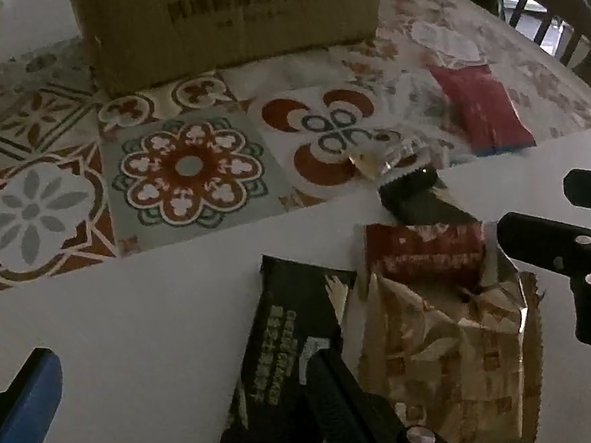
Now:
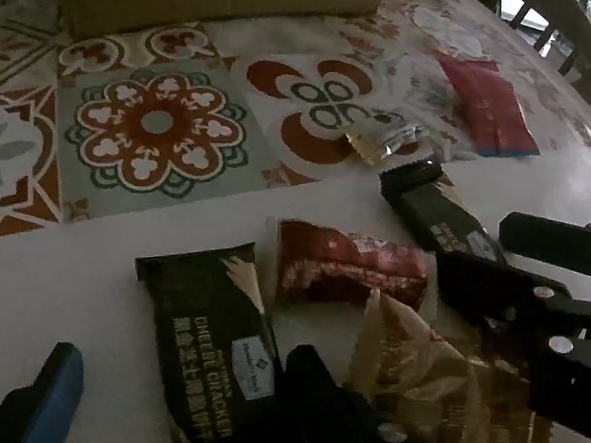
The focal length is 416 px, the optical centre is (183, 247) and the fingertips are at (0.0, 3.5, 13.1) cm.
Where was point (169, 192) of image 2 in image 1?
[204, 224]
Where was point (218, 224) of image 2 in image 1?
[246, 245]
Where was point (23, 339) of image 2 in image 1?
[96, 353]
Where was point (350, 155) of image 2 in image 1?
[354, 175]
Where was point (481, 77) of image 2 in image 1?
[472, 82]
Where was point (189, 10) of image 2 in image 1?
[207, 60]
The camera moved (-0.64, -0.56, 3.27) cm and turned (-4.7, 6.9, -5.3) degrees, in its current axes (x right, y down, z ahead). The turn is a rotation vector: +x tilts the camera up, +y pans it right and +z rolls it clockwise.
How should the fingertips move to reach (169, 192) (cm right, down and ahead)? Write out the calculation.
Match in image 1: (204, 224)
Lens distortion: small
Corrected for the turn = (204, 224) rotated by (4.7, -6.9, 5.3) degrees = (157, 189)
Parallax in x = 157 − 169 = -12 px
Pixels from centre = 157 − 183 = -26 px
Depth = (focal length × move right − pixels from centre × move ahead) ÷ parallax = (416 × (-0.64) − (-26) × 3.27) ÷ (-12) = (-266.24 − (-85.02)) ÷ (-12) = -181.22 ÷ (-12) = 15.1 cm
Right of the camera = (x − centre x) × depth ÷ focal length = (169 − 183) × 15.1 ÷ 416 = -0.5 cm
Down from the camera = (y − centre y) × depth ÷ focal length = (192 − 247) × 15.1 ÷ 416 = -2.0 cm
From the fingertips = (right, down, depth) − fingertips = (-0.5, -2.0, 15.1) − (0.0, 3.5, 13.1) = (-0.5, -5.5, 2.0) cm
Would closing now pinch that exact spot? no
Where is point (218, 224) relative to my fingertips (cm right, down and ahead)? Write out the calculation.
Match in image 1: (246, 245)
Lens distortion: small
Corrected for the turn = (246, 245) rotated by (4.7, -6.9, 5.3) degrees = (197, 214)
Parallax in x = 197 − 218 = -21 px
Pixels from centre = 197 − 183 = 14 px
Depth = (focal length × move right − pixels from centre × move ahead) ÷ parallax = (416 × (-0.64) − 14 × 3.27) ÷ (-21) = (-266.24 − 45.78) ÷ (-21) = -312.02 ÷ (-21) = 14.9 cm
Right of the camera = (x − centre x) × depth ÷ focal length = (218 − 183) × 14.9 ÷ 416 = 1.3 cm
Down from the camera = (y − centre y) × depth ÷ focal length = (224 − 247) × 14.9 ÷ 416 = -0.8 cm
From the fingertips = (right, down, depth) − fingertips = (1.3, -0.8, 14.9) − (0.0, 3.5, 13.1) = (1.3, -4.3, 1.8) cm
Would closing now pinch that exact spot? no
